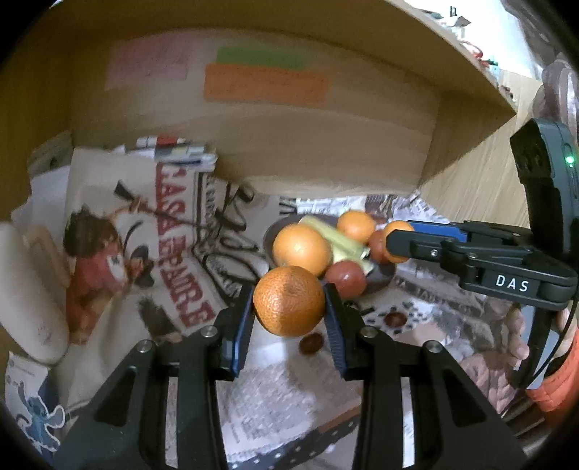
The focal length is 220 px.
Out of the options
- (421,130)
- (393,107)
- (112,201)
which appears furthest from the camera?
(421,130)

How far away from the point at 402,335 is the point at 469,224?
0.146 m

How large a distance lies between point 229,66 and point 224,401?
0.418 meters

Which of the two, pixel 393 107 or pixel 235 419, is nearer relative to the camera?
pixel 235 419

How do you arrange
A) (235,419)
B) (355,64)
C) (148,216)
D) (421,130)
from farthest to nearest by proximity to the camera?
(421,130), (355,64), (148,216), (235,419)

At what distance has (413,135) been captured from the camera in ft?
1.407

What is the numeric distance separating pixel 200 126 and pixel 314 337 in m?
0.339

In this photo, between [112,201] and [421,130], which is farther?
[421,130]

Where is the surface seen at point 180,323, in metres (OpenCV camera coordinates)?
(-0.113, 0.094, 0.197)

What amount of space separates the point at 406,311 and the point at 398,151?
1.198 ft

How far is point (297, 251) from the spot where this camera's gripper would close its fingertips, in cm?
9.9

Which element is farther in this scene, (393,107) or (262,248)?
(393,107)

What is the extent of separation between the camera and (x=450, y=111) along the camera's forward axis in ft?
1.201

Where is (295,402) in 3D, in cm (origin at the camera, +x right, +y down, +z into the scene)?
(0.5, 14.2, 14.7)

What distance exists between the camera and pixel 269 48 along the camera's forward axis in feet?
0.860

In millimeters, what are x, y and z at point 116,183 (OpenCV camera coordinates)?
(-192, -55, 187)

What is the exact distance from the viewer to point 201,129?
0.311 metres

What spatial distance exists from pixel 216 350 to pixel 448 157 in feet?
1.873

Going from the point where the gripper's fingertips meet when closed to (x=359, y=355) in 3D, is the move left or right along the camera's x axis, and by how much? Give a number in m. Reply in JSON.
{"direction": "right", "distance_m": 0.025}

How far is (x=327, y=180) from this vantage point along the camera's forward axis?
0.439 metres

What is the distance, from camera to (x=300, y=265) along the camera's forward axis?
22.9 centimetres

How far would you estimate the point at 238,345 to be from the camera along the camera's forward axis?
73 mm

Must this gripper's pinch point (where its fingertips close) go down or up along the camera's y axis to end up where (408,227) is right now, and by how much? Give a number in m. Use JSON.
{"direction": "up", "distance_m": 0.039}

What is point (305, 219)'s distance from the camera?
13.34 inches

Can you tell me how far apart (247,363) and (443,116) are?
2.027 ft

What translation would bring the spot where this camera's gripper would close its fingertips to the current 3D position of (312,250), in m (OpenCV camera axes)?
(0.024, -0.017, 0.100)

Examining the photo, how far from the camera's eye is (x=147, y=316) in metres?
0.189
